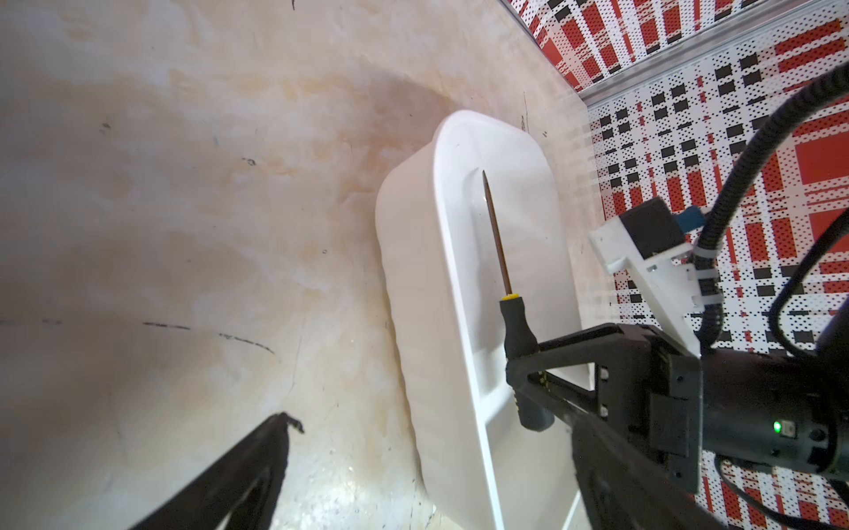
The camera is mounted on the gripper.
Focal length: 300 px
(1) how much left or right till im lined up with the screwdriver at pixel (520, 341)
Use millimetres.
Solution: 70 mm to the right
(2) By how much should the gripper move forward to bring its tips level with the screwdriver at pixel (520, 341)? Use millimetres.
Solution: Around 112 mm
